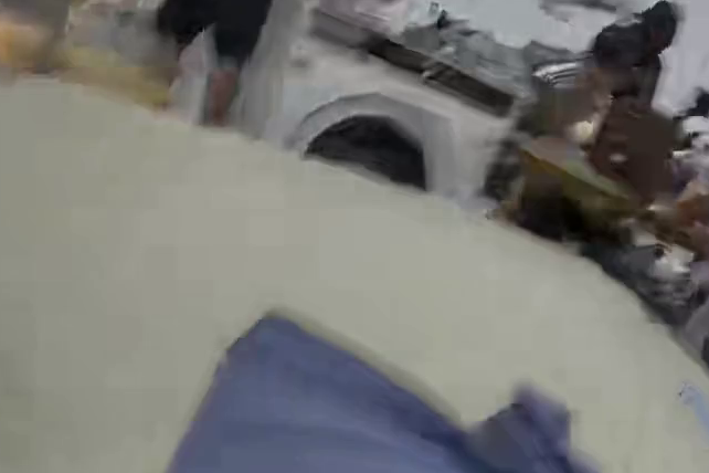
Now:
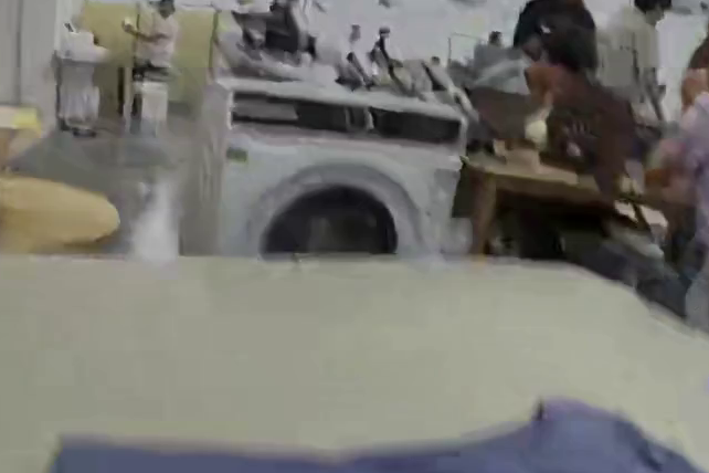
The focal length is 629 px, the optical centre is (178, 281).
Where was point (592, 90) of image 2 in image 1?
[645, 114]
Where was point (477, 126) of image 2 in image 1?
[530, 108]
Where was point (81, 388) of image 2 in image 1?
[126, 196]
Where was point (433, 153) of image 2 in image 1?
[483, 118]
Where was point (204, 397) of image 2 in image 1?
[235, 234]
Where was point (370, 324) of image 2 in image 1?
[391, 233]
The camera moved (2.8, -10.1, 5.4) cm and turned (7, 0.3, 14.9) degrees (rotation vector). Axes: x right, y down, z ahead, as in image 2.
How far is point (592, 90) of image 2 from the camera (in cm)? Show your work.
In image 1: (645, 114)
Lens distortion: too large to triangulate
Depth ~ 137.6 cm
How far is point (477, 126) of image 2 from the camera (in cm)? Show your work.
In image 1: (530, 108)
Lens distortion: too large to triangulate
Depth ~ 161.2 cm
